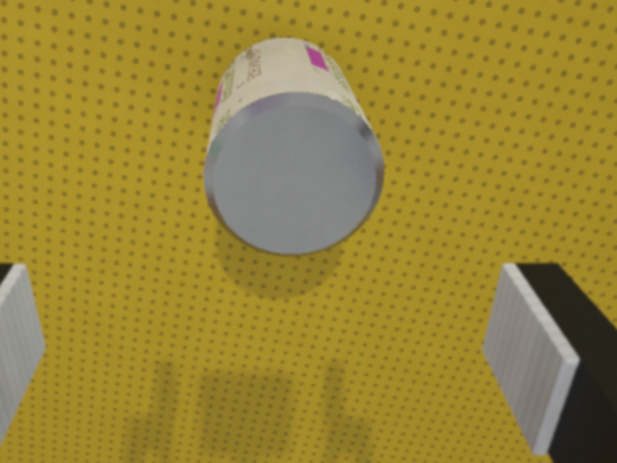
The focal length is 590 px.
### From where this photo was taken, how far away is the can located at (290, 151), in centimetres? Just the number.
23.1

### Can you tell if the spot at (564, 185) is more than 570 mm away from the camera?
no

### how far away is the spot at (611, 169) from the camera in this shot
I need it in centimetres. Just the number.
37.4

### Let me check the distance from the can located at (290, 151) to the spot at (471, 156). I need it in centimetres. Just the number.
16.6

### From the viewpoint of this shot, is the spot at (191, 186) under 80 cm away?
yes

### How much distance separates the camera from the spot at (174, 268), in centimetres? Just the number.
38.2

